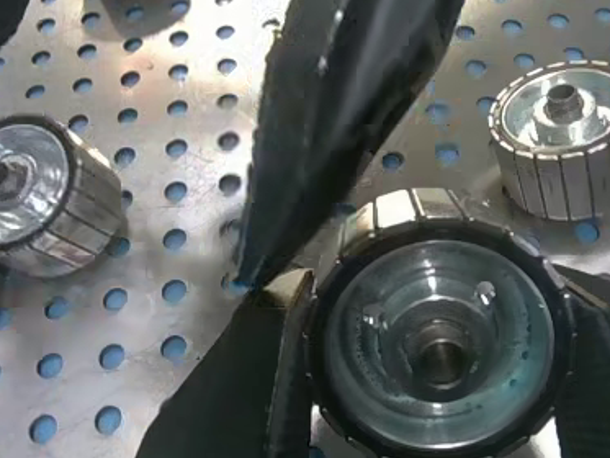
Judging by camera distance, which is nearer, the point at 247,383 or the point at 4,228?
the point at 247,383

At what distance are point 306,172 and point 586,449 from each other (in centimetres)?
5.3

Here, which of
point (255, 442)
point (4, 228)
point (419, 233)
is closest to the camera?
point (255, 442)

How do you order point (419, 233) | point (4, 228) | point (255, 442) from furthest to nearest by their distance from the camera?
1. point (4, 228)
2. point (419, 233)
3. point (255, 442)

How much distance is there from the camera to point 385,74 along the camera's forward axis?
0.226 ft

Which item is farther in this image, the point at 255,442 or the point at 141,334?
the point at 141,334

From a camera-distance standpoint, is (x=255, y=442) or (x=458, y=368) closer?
(x=255, y=442)

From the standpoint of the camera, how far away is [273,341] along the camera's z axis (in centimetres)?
8.2

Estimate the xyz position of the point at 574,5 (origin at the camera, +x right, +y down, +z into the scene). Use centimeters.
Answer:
(8.2, -6.8, 18.9)

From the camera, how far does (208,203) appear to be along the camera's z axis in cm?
16.8

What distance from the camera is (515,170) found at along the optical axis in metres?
0.147

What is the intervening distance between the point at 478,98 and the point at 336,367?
10.7 cm

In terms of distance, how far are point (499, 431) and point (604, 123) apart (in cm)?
8.2

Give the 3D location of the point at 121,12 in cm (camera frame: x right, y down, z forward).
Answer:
(-5.8, -6.9, 20.9)

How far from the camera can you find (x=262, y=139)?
7.5 centimetres

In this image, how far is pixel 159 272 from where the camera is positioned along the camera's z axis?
0.159 metres

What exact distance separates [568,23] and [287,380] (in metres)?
0.157

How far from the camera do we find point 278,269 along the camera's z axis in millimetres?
84

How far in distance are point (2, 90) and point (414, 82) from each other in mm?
164

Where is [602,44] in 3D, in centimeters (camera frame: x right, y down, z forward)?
(8.6, -5.3, 17.9)

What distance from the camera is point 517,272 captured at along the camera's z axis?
8.8 centimetres

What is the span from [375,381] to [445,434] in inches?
0.51

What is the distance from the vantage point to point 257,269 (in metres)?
0.079
